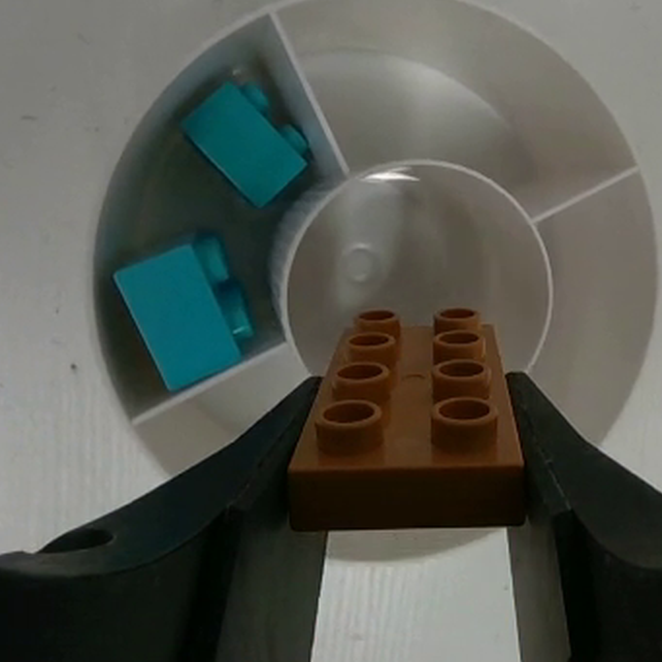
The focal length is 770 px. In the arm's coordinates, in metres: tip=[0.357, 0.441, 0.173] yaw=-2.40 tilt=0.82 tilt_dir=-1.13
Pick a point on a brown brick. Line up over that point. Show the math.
Brown brick: at (408, 414)
Where the gripper would land: (419, 391)
Gap right in the image ≈ -0.009 m
Gap up in the image ≈ 0.002 m
Image right, in the arm's axes = (cos(yaw), sin(yaw)) = (cos(-2.40), sin(-2.40)) = (-0.737, -0.675)
Image up, in the arm's axes = (-sin(yaw), cos(yaw)) = (0.675, -0.737)
Move = gap right · image right + gap up · image up = -0.009 · (-0.737, -0.675) + 0.002 · (0.675, -0.737) = (0.008, 0.005) m
Target = tip + move = (0.357, 0.441) + (0.008, 0.005) = (0.365, 0.446) m
Length of the move = √(0.008² + 0.005²) = 0.009 m
Lined up before moving (within 0.02 m)? 0.009 < 0.02, so yes
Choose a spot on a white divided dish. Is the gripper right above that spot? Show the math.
White divided dish: at (598, 191)
Where the gripper would land: (419, 391)
Gap right in the image ≈ 0.069 m
Gap up in the image ≈ 0.040 m
Image right, in the arm's axes = (cos(yaw), sin(yaw)) = (cos(-2.40), sin(-2.40)) = (-0.737, -0.675)
Image up, in the arm's axes = (-sin(yaw), cos(yaw)) = (0.675, -0.737)
Move = gap right · image right + gap up · image up = 0.069 · (-0.737, -0.675) + 0.040 · (0.675, -0.737) = (-0.024, -0.076) m
Target = tip + move = (0.357, 0.441) + (-0.024, -0.076) = (0.333, 0.365) m
Length of the move = √((-0.024)² + (-0.076)²) = 0.080 m
Lined up (within 0.02 m)? 0.080 ≥ 0.02, so no
